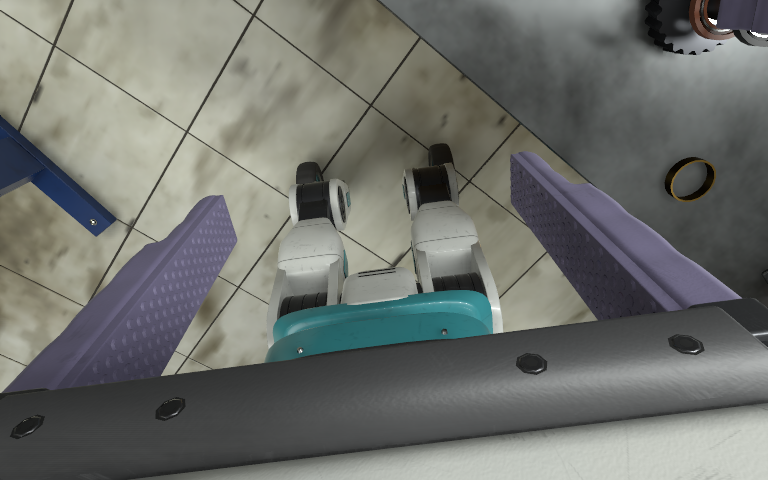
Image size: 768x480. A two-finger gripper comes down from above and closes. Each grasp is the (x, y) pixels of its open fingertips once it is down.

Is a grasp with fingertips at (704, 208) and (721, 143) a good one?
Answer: No

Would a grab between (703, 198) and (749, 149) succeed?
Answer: No

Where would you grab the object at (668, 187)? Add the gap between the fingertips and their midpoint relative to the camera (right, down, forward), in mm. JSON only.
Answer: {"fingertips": [[666, 205], [709, 150]], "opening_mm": 72, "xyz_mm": [346, -70, 516]}

